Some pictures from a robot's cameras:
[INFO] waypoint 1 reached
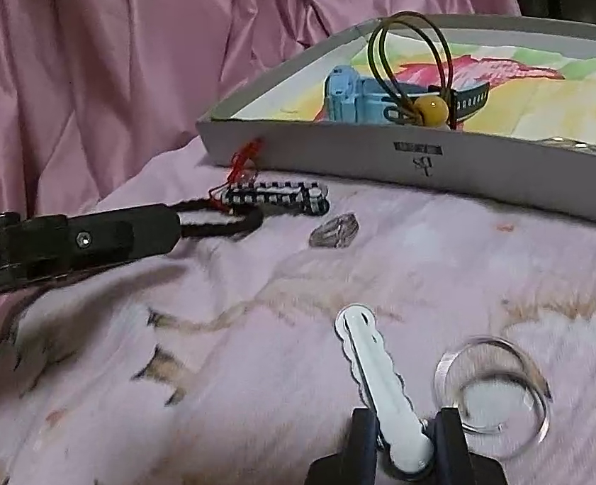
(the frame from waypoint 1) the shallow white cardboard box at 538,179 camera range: 156 mm
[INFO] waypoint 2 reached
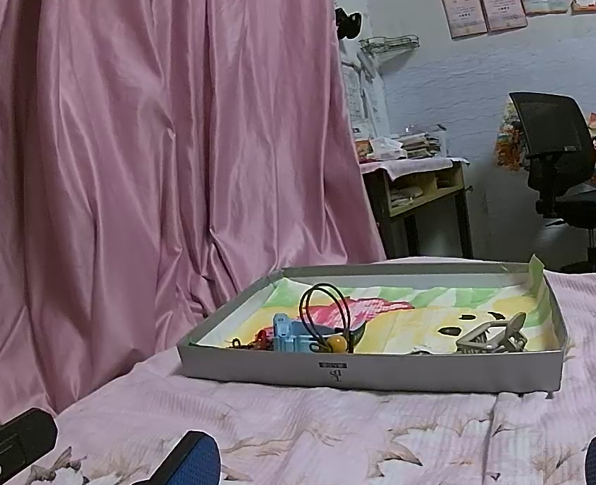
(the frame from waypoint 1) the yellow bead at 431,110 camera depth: 201 mm
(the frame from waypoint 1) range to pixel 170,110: 480 mm
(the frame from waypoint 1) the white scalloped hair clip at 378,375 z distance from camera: 120 mm
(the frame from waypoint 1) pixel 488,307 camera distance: 134 mm
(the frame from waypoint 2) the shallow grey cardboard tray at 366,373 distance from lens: 326 mm
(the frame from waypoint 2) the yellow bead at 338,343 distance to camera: 364 mm
